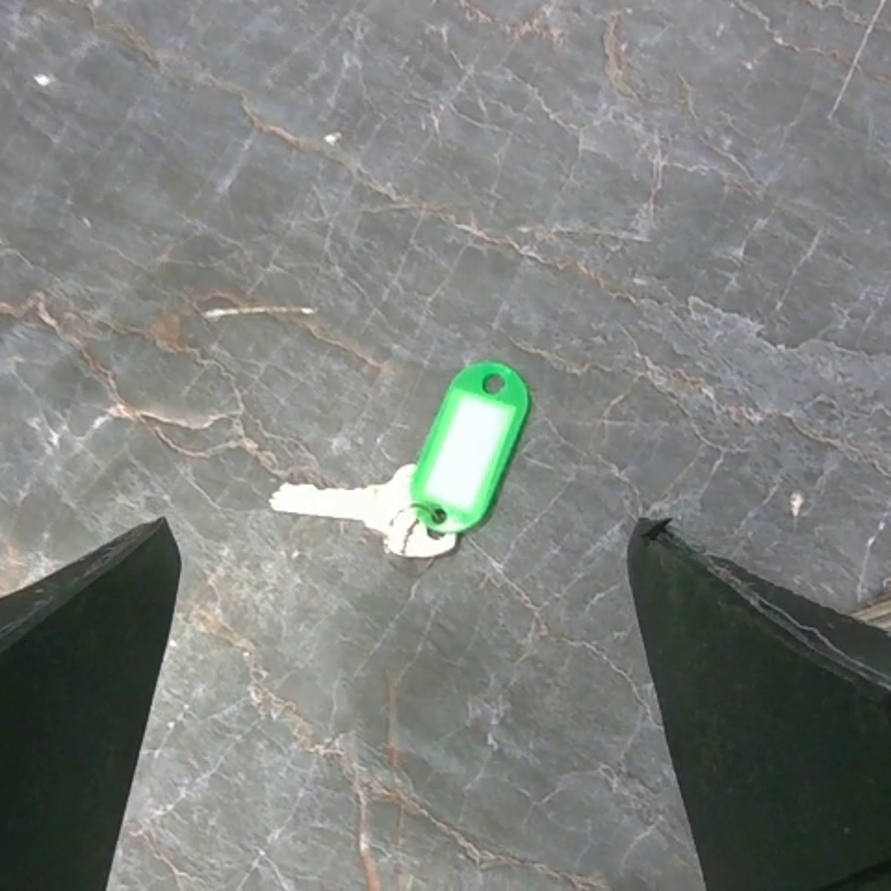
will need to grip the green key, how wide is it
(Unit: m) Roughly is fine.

I'd put it at 0.02 m.

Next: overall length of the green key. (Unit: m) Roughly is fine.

0.05 m end to end.

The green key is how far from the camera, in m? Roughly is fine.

The green key sits about 0.21 m away.

